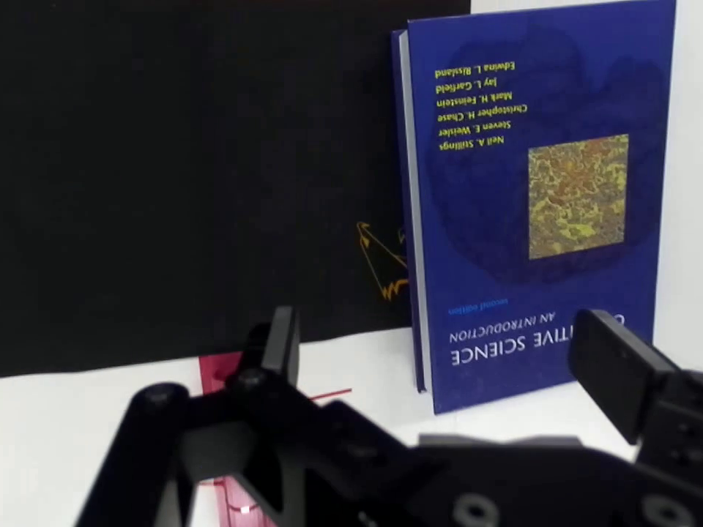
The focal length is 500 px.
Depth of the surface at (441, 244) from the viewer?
32.4 cm

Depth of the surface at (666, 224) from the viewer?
41.0 cm

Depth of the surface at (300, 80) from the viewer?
31.2 cm

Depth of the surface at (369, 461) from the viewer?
8.4 cm

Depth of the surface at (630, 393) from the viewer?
13.0 cm

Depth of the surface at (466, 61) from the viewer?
29.8 cm

